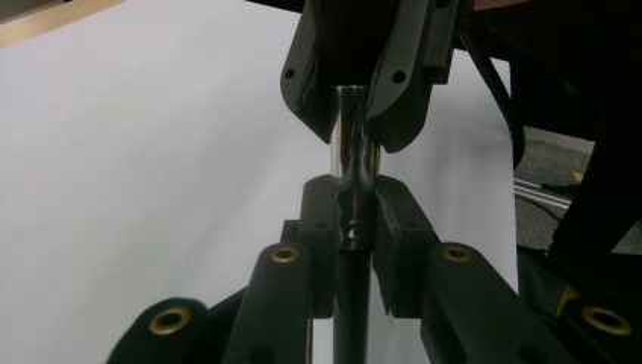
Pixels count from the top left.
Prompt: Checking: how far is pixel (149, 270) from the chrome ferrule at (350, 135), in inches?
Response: 6.2 in

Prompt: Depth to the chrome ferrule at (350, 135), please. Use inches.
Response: 3.4 in

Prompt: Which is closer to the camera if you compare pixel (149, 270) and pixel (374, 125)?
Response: Pixel (374, 125)

